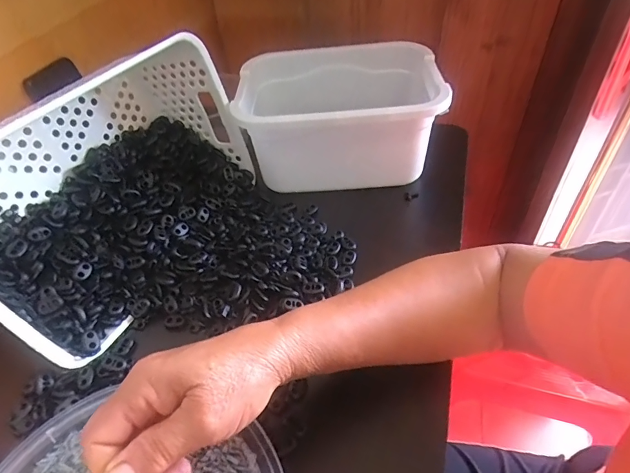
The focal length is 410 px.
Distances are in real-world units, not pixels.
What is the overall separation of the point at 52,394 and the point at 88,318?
0.239 feet

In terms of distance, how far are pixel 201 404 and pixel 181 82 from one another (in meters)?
0.411

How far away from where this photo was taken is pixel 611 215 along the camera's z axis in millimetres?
844

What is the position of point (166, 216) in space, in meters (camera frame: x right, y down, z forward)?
(-0.171, -0.023, 0.467)

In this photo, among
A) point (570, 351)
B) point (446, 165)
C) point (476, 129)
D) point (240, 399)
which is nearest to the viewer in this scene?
point (240, 399)

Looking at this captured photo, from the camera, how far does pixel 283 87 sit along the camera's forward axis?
0.627m

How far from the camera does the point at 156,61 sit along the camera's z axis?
1.632 feet

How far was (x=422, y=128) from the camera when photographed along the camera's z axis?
1.531 ft

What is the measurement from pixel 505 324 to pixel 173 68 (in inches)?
17.98

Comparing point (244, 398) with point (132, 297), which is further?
point (132, 297)

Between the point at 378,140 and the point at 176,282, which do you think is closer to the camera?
the point at 176,282

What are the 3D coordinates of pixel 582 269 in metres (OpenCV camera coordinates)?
(0.177, 0.022, 0.269)

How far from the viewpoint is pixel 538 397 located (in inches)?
25.37

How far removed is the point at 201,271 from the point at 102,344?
0.383 ft

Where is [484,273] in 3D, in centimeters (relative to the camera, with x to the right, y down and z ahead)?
(13.6, 2.9, 32.8)

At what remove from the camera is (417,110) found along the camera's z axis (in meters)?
0.444

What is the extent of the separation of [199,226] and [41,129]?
0.630ft

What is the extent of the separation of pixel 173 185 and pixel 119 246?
100 millimetres

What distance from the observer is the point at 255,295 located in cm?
41.1

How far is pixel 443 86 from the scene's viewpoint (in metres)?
0.503

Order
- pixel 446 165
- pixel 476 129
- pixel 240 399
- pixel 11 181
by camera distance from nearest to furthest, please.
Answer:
pixel 240 399 < pixel 11 181 < pixel 446 165 < pixel 476 129

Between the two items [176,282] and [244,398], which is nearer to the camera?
[244,398]

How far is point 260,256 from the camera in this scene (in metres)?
0.443
